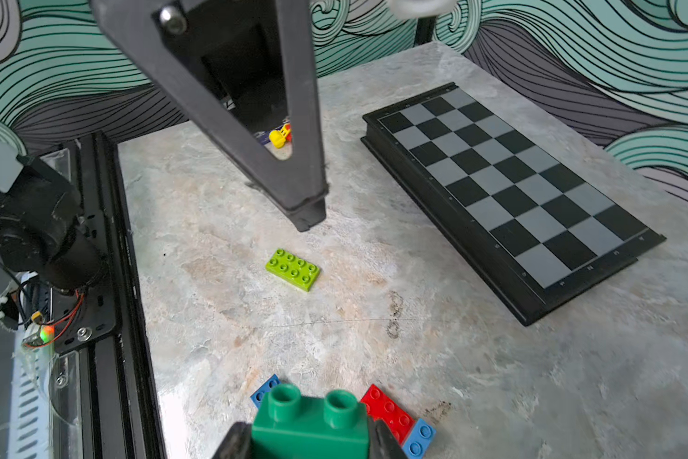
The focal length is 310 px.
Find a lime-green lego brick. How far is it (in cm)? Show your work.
Pixel: (291, 268)
Edges: (271, 257), (314, 280)
Apparent size = sqrt((314 - 271)^2 + (280 - 257)^2) = 49 px
Real size: about 6.2 cm
Depth = focal length * real size / apparent size = 310 * 6.2 / 49 = 39.2 cm
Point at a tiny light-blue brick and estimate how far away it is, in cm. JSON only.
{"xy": [415, 444], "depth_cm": 25.8}
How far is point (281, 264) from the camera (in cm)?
39.3
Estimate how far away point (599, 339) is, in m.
0.327
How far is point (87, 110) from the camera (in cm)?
57.8
